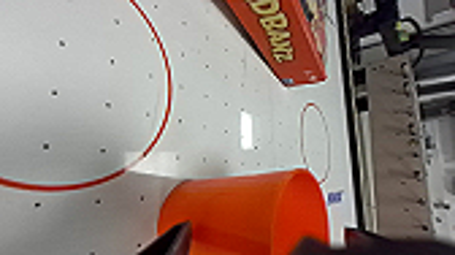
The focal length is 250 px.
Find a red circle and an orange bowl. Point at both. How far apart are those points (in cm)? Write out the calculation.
Red circle: pixel (88, 101), depth ≈ 12.6 cm
Orange bowl: pixel (250, 212), depth ≈ 11.4 cm
Difference in the image plane ≈ 9.8 cm
Depth difference = 12.6 − 11.4 = 1.2 cm
Total distance = √(difference in the image plane² + depth difference²) = √(9.8² + 1.2²) = 9.9 cm
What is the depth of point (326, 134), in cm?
41.9
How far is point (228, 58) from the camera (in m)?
0.224
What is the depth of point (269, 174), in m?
0.131
